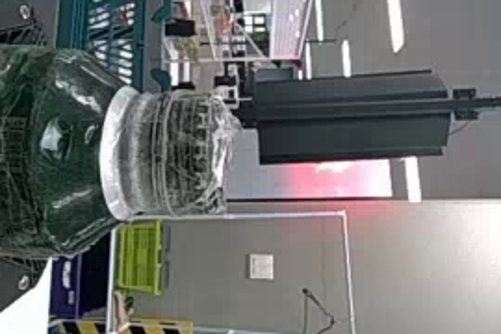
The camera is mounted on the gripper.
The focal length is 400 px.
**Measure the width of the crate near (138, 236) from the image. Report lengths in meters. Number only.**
0.22

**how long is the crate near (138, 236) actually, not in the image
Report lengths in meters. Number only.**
0.31

